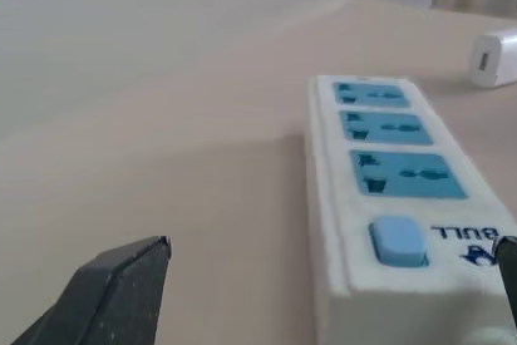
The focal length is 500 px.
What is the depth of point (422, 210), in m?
0.148
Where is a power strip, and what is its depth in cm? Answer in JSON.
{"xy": [407, 218], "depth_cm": 13.6}
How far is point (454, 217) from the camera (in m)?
0.145
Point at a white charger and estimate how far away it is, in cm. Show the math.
Position in the image: (502, 53)
Edge pixels: (503, 30), (503, 84)
Size in the image = 84 - 30 = 54 px
True size ~ 3.9 cm
Depth = focal length * true size / size in the image = 500 * 3.9 / 54 = 36.1 cm
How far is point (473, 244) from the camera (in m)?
0.132
